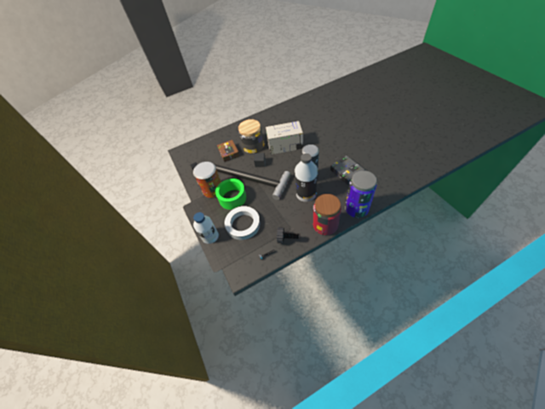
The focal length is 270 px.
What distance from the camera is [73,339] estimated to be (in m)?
0.571

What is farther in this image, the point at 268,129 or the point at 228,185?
the point at 268,129

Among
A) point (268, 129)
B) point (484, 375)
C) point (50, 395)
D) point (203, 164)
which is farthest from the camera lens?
point (50, 395)

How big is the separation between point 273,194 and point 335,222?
23.5cm

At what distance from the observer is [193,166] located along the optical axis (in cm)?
102.3

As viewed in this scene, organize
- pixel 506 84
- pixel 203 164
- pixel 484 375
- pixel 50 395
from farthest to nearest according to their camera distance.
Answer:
pixel 50 395 > pixel 484 375 > pixel 506 84 > pixel 203 164

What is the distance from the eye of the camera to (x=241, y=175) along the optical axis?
979 mm

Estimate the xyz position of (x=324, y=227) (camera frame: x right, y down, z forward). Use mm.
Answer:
(151, 68, 790)

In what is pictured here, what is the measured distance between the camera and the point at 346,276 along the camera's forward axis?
61.10 inches

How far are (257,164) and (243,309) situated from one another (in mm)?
886

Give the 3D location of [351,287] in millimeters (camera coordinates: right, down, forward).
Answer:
(436, 460, 1513)

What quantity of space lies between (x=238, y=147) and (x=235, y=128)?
0.407 feet

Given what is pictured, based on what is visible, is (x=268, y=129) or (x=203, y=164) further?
(x=268, y=129)

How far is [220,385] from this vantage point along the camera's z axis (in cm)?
130.9

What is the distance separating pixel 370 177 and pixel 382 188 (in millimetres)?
184

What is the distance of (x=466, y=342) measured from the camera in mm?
1311

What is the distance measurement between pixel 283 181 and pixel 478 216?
1.444m

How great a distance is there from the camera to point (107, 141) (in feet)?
8.147

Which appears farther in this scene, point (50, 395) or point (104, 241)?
point (50, 395)

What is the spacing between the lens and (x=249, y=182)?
0.981 metres

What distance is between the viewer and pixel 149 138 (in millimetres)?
2451

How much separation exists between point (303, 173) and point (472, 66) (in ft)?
3.555

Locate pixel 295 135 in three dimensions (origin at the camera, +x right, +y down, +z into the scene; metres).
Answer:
(0.082, -0.252, 0.994)
